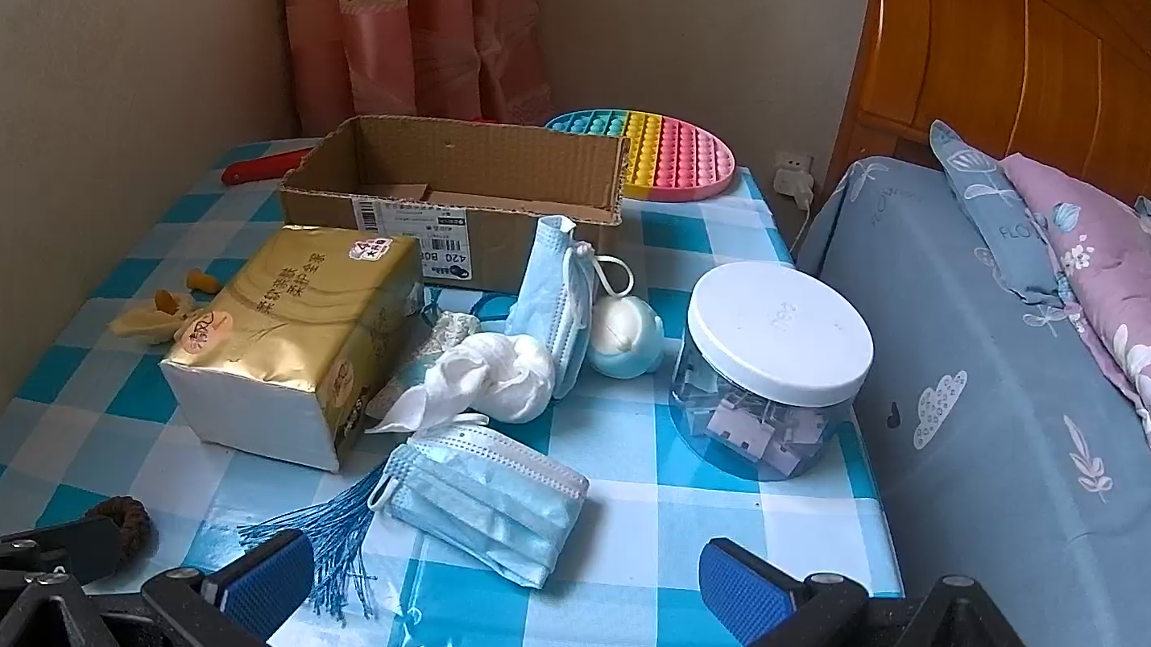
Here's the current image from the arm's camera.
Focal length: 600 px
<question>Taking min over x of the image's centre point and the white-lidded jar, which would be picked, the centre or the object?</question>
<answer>the centre</answer>
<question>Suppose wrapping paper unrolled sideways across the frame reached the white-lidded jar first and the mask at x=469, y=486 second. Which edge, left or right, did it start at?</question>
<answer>right</answer>
